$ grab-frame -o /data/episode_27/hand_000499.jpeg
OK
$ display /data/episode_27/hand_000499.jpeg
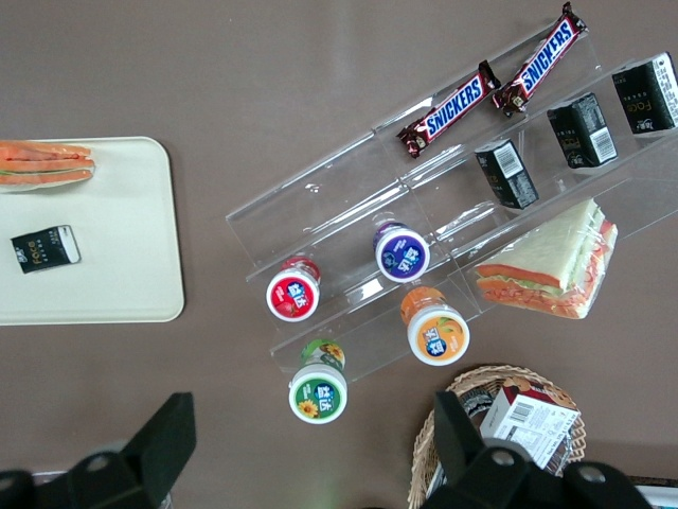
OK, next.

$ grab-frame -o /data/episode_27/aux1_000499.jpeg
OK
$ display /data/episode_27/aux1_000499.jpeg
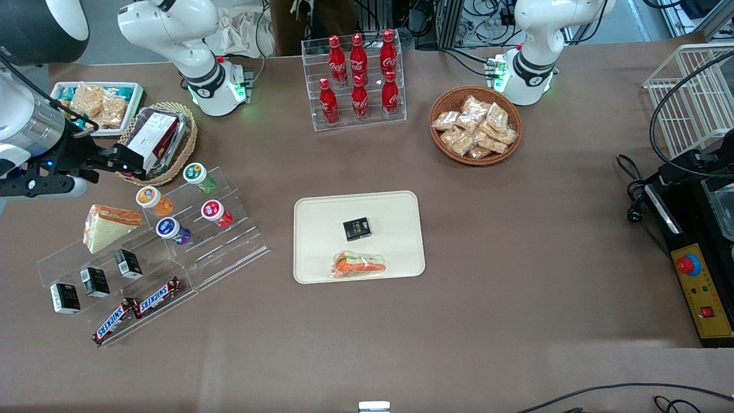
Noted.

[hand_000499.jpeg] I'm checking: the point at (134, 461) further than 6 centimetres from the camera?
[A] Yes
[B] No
A

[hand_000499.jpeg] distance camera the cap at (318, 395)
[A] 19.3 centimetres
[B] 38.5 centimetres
B

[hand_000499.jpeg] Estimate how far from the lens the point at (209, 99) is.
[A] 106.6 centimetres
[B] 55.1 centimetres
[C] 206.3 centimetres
B

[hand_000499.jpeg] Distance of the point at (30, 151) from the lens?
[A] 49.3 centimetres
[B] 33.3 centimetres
A

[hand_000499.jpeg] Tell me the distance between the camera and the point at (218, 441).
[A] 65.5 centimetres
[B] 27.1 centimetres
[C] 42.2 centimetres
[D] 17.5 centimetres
A

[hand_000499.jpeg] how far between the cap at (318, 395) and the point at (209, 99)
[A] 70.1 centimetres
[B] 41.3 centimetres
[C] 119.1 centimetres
B

